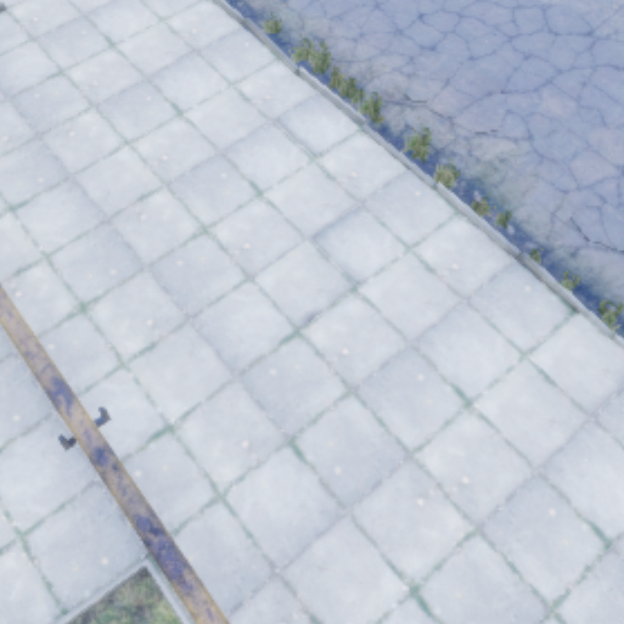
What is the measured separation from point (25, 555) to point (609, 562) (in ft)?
20.5

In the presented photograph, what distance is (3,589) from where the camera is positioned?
766 centimetres

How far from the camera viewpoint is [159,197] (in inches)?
396

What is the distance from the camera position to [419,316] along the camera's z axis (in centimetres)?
953

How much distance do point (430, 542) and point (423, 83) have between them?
22.7 ft

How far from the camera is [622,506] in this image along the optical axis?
866 cm

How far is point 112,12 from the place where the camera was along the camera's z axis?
38.7 feet

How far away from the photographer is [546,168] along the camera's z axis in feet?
35.5

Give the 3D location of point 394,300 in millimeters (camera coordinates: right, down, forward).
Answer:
(1033, -201, 9606)

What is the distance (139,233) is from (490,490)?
5481 mm

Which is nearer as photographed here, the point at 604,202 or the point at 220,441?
the point at 220,441

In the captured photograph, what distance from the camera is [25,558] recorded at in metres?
7.82

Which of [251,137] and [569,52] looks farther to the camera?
[569,52]

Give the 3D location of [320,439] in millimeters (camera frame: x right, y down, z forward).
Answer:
(52, 1441, 8693)

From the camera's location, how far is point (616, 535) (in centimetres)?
851

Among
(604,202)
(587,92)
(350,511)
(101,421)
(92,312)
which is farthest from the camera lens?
(587,92)

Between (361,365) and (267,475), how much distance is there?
1.79 meters

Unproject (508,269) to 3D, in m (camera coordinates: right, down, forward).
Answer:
(2.59, -0.63, 9.96)

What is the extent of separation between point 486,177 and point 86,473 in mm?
6842

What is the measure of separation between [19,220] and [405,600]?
687 centimetres

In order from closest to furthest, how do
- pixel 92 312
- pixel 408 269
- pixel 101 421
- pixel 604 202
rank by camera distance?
pixel 101 421, pixel 92 312, pixel 408 269, pixel 604 202

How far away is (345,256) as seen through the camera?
32.1 feet

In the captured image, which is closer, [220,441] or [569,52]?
[220,441]
